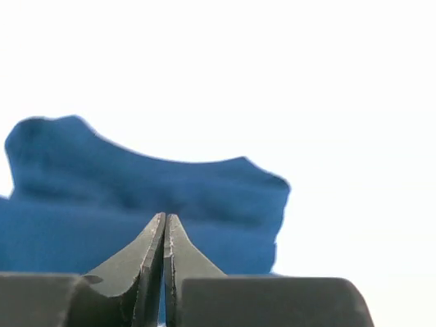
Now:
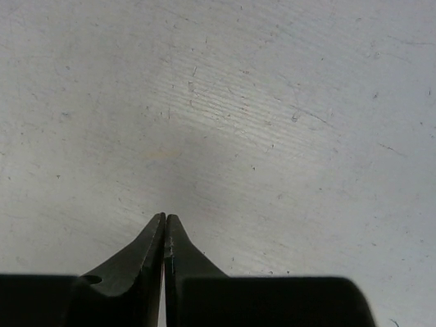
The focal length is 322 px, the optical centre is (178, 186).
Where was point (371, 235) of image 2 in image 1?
out of view
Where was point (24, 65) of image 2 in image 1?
out of view
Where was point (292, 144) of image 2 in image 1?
out of view
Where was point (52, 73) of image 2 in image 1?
out of view
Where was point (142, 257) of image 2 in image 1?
on the gripper
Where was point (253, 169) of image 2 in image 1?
out of view
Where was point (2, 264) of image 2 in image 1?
out of view
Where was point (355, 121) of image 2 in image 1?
out of view
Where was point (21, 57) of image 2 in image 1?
out of view
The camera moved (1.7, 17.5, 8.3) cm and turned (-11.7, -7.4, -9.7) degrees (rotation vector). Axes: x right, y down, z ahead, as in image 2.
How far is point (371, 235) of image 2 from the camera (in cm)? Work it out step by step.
Match in image 1: out of view, so can't triangulate
Depth ≈ 19.9 cm
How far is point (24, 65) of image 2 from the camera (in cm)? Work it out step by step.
Match in image 1: out of view, so can't triangulate
Depth ≈ 19.6 cm
